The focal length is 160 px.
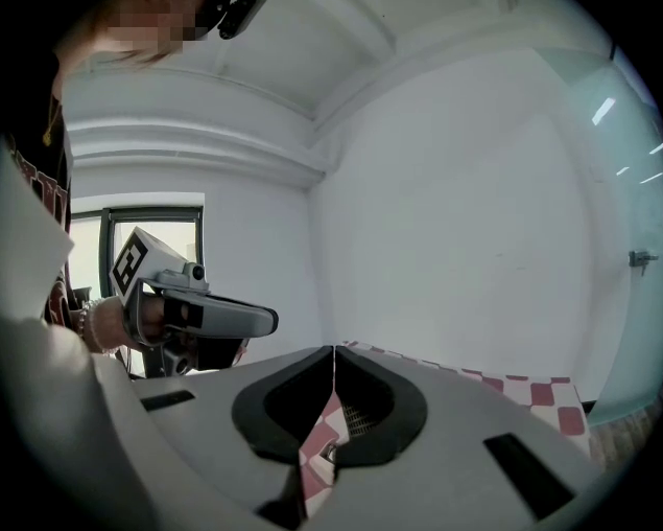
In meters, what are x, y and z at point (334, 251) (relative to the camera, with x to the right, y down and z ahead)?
(0.030, -0.135, 1.496)

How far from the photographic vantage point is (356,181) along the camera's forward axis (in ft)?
4.054

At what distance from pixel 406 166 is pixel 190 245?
1889 millimetres

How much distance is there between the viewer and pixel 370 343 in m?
1.274

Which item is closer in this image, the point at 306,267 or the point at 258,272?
the point at 258,272

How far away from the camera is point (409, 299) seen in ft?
3.287

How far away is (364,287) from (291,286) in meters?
0.727

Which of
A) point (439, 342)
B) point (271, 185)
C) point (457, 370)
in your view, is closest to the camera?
point (457, 370)

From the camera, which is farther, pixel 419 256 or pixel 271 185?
pixel 271 185

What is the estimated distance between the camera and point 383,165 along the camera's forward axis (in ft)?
3.409

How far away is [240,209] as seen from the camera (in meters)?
1.225

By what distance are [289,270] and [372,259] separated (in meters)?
0.815

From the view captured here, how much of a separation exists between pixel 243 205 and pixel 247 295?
0.786 meters

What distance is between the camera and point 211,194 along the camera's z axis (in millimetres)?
1048

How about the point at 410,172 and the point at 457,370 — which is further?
the point at 410,172

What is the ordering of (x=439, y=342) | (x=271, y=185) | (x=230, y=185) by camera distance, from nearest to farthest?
(x=439, y=342)
(x=230, y=185)
(x=271, y=185)

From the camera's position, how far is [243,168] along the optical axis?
1130 millimetres

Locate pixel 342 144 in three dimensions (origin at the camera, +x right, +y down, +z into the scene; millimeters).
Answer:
(108, -1167, 1307)

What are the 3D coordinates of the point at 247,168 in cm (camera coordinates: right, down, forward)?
(-71.8, -83.0, 114.3)

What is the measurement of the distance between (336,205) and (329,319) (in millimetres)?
1170

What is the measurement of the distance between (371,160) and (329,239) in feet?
2.630

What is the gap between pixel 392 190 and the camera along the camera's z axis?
1.020 metres

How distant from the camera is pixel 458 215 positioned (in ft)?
2.414
